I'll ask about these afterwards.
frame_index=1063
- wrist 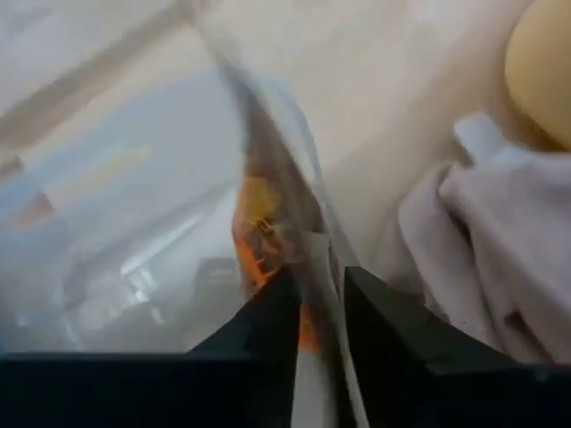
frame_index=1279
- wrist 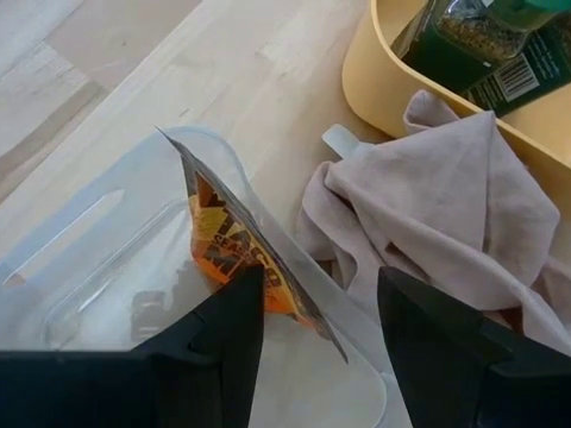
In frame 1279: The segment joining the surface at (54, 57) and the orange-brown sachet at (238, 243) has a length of 16.6 centimeters.
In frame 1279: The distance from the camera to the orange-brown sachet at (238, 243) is 15.8 centimeters.
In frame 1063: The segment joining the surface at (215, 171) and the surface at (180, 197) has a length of 2.1 centimeters.
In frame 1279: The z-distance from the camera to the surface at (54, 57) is 22.0 centimeters.
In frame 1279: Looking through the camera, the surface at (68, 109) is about 21.7 centimeters away.
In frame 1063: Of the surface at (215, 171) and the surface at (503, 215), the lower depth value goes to the surface at (503, 215).
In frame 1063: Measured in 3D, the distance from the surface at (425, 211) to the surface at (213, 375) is 13.4 centimeters.
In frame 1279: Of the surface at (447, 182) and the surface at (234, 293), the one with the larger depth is the surface at (447, 182).
